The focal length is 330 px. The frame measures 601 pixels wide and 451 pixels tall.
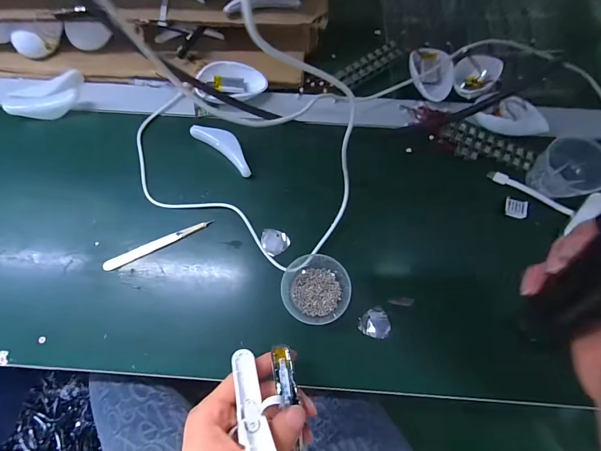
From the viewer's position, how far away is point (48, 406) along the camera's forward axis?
0.812 metres

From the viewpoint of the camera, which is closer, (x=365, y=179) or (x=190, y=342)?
(x=190, y=342)

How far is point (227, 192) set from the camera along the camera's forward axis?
1.250 feet

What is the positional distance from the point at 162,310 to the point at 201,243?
0.082 m

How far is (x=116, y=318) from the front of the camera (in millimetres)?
338

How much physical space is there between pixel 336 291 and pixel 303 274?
38 millimetres

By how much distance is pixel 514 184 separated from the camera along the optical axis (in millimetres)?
387

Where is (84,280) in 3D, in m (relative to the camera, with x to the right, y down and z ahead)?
(-0.236, 0.061, 0.346)

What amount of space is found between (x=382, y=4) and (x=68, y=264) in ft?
1.793

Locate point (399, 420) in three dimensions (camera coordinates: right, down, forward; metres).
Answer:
(0.211, 0.419, 0.699)

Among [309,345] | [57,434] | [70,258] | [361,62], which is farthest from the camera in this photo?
[57,434]

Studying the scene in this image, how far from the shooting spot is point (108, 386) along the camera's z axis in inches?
20.44

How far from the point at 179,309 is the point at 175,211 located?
0.111 metres

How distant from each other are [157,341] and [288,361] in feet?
0.516

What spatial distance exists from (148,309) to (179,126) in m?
0.222

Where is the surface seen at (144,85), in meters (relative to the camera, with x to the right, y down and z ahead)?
(-0.199, -0.177, 0.414)

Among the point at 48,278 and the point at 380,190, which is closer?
the point at 48,278

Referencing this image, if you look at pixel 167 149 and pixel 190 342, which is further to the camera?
pixel 167 149

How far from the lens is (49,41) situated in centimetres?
36.7

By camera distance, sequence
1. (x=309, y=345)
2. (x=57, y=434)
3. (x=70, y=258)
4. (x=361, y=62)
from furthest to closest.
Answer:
(x=57, y=434) > (x=361, y=62) > (x=70, y=258) > (x=309, y=345)

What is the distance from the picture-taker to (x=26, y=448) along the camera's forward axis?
74.4 cm

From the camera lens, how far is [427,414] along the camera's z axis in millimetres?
646

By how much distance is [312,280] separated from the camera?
1.100ft
